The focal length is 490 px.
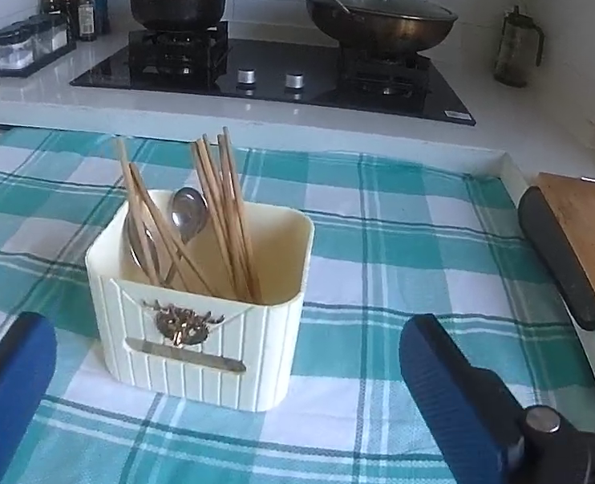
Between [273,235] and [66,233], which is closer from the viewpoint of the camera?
[273,235]

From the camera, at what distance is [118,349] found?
37.5 cm

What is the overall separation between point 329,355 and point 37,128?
0.656 meters

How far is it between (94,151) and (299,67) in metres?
0.495

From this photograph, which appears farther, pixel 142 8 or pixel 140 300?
pixel 142 8

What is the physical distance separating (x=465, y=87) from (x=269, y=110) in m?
0.514

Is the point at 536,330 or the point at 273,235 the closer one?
the point at 273,235

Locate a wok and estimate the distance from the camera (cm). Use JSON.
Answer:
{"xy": [374, 17], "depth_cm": 80.8}

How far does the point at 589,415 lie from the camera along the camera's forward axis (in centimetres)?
40.1

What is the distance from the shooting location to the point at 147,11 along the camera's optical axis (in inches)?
34.92

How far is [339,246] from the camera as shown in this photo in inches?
23.70

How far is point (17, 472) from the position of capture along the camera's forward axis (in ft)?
1.009

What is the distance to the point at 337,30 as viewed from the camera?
2.883 feet

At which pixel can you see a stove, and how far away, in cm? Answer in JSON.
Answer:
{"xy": [274, 81], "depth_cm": 91.0}

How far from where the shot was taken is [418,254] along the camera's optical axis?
60.0 cm

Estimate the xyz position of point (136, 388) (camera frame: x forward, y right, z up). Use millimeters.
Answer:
(401, -135, -130)

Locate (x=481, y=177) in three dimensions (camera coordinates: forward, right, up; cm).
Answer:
(77.7, 30.8, 9.8)

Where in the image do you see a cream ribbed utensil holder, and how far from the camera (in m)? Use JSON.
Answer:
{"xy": [202, 330], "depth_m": 0.342}

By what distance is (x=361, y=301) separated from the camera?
52.2 cm

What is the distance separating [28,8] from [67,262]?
834 millimetres
